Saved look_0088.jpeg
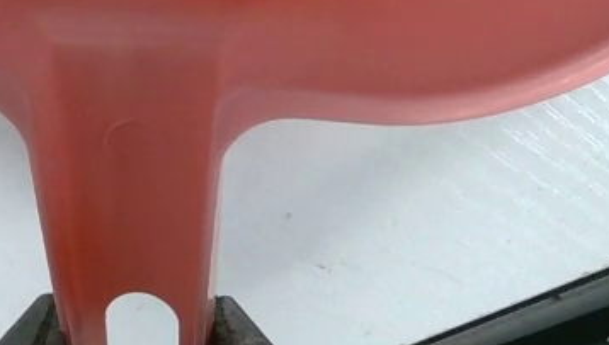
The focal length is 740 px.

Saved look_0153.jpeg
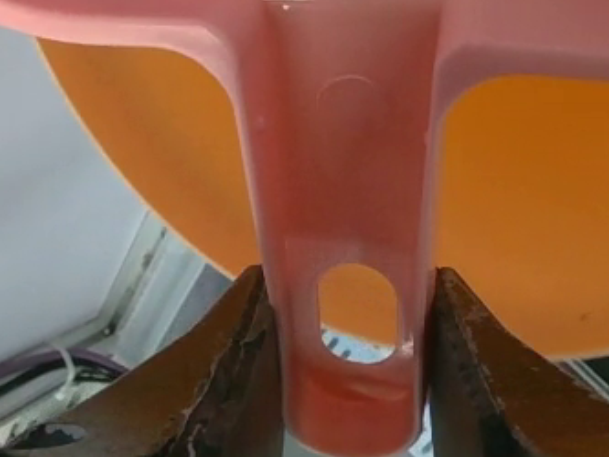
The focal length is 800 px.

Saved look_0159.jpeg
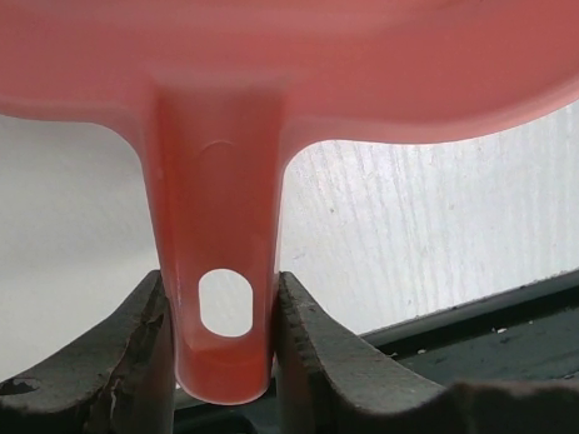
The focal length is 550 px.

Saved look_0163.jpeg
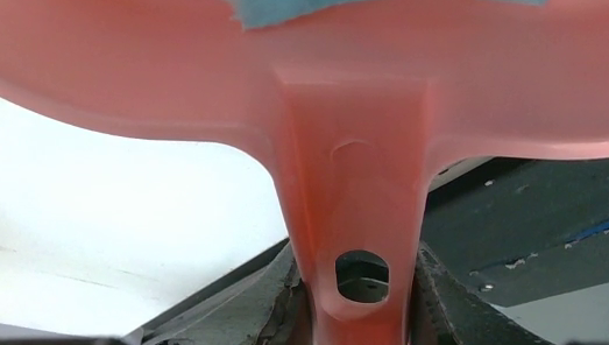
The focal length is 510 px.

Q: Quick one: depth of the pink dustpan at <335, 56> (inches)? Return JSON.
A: {"estimate_in": 3.8}
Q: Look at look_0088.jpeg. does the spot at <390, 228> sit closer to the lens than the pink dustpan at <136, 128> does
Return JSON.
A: {"estimate": false}
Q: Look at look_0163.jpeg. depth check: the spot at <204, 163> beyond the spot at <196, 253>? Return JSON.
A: {"estimate": false}
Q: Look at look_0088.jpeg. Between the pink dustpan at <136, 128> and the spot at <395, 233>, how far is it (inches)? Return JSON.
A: {"estimate_in": 3.4}
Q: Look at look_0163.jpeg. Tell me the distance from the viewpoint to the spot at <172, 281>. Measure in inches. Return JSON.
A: {"estimate_in": 13.0}
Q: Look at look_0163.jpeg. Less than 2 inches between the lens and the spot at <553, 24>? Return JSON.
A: {"estimate": false}
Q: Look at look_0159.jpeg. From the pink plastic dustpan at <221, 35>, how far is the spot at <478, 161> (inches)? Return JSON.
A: {"estimate_in": 4.9}
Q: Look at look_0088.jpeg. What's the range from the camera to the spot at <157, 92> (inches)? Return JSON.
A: {"estimate_in": 4.0}
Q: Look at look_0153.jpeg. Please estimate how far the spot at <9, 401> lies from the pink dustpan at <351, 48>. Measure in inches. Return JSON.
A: {"estimate_in": 20.5}
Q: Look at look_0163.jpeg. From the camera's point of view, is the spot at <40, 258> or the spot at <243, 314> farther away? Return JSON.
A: {"estimate": "spot at <40, 258>"}
